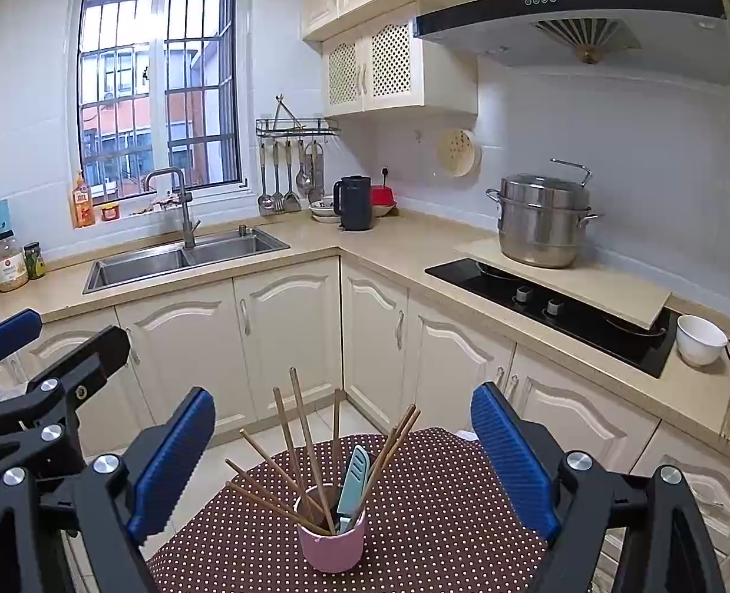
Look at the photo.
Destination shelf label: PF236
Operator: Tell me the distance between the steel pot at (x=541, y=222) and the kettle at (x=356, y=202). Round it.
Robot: 3 ft
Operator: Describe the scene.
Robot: A kitchen with cream cabinets has a counter running around the corner, with a sink under a barred window and a steel pot over the stove. In front, a pink cup of chopsticks stands on a brown dotted tablecloth. Two blue-padded gripper fingers reach in from the sides.
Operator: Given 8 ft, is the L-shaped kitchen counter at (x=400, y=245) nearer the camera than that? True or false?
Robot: True
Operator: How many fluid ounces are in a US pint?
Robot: 16 fluid ounces
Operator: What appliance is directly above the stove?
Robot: Hood
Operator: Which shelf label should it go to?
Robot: PF236
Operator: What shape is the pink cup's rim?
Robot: Round
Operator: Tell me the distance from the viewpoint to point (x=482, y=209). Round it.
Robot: 4 ft
